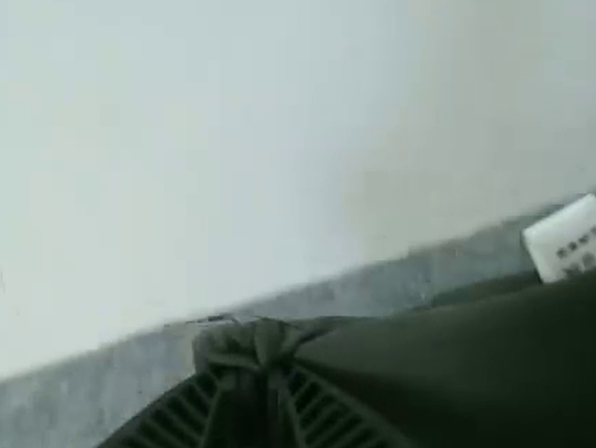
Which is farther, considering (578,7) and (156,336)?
(156,336)

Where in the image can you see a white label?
(575, 245)

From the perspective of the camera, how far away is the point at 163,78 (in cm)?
22.7

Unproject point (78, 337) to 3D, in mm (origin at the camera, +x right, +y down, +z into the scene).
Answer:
(-110, 57, 311)

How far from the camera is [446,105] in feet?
0.82

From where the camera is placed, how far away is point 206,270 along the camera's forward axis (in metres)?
0.29

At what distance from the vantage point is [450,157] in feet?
0.88

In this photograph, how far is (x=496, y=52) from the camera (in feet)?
0.78

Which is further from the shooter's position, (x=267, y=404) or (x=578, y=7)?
(x=578, y=7)

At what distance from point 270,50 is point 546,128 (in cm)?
12.0

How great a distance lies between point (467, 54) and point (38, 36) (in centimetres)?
15.1

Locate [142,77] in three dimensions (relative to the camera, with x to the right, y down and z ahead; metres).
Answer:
(-0.055, -0.052, 0.225)

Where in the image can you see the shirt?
[520,386]

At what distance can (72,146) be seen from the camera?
24.1 centimetres

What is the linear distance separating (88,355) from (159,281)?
63 mm

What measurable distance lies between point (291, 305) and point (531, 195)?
4.75 inches

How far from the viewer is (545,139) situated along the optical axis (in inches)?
10.48

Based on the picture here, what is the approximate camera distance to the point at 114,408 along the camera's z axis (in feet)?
0.95

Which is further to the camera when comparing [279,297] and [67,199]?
[279,297]
